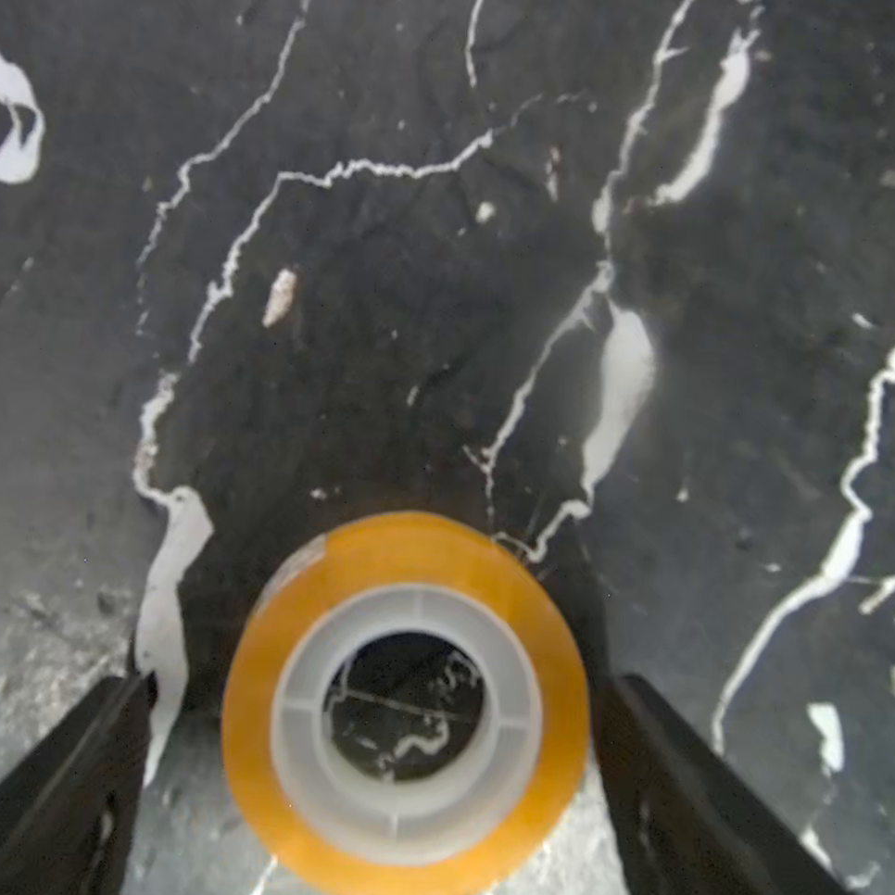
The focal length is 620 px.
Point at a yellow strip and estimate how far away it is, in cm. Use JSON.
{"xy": [386, 549], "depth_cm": 8.9}
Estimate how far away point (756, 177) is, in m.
0.095
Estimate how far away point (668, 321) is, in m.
0.096
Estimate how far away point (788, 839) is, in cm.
6.6
